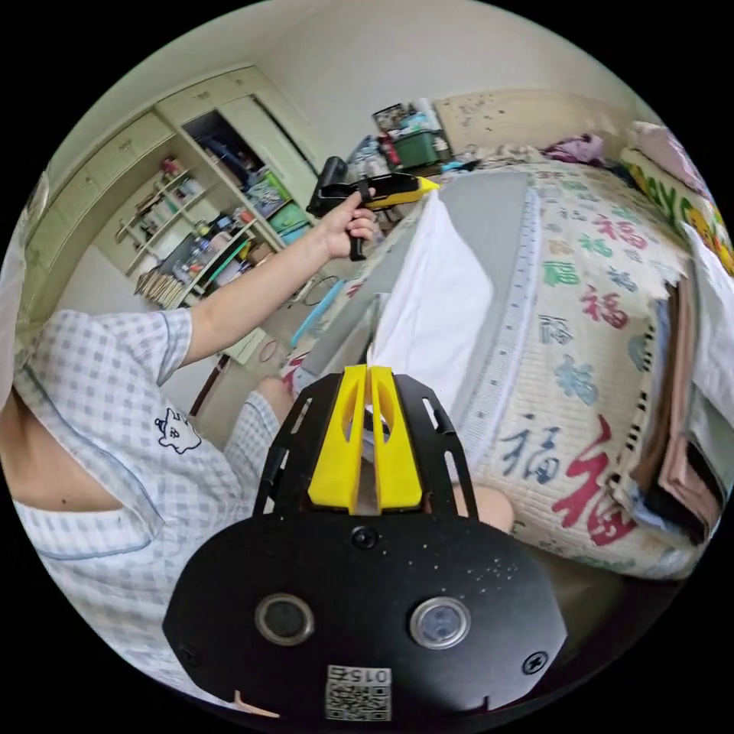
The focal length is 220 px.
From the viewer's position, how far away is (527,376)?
320 mm

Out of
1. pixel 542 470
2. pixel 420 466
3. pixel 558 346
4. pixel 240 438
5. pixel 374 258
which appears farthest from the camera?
pixel 374 258

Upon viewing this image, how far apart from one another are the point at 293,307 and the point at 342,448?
2340 mm

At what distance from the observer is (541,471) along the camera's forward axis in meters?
0.24

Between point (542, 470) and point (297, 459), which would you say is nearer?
point (297, 459)

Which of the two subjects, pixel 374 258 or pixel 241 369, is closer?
pixel 374 258

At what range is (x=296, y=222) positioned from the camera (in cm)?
196.2

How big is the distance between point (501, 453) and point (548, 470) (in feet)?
0.27

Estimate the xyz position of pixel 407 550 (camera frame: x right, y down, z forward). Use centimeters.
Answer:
(0.9, 4.3, 4.2)

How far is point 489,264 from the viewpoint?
0.48m

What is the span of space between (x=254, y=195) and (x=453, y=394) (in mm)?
2557

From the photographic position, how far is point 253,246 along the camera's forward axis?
194.4cm

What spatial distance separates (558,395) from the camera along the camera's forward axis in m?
0.27

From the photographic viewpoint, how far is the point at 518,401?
309 millimetres

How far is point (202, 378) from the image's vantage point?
2.28 metres

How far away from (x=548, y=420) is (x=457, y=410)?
155 millimetres

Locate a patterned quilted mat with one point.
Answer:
[581,320]

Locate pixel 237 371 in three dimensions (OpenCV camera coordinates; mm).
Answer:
(-1469, -47, 2141)
